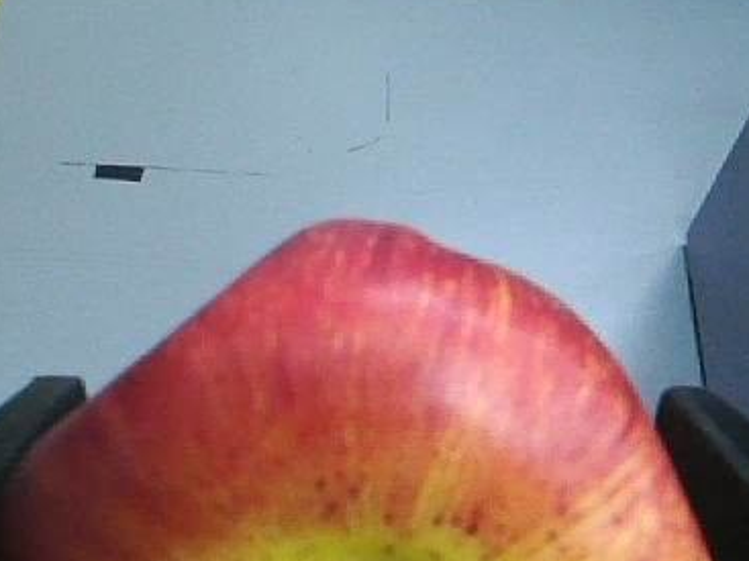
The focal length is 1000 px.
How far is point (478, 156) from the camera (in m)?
1.313
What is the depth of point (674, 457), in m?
0.123
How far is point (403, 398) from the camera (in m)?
0.097
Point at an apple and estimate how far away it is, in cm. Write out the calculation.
Position in the image: (376, 494)
Edge pixels: (15, 472), (674, 472)
Size in pixels = 674 - 15 = 659 px
True size ≈ 6.8 cm
Distance = focal length × true size / size in pixels = 1000 × 6.8 / 659 = 10.3 cm
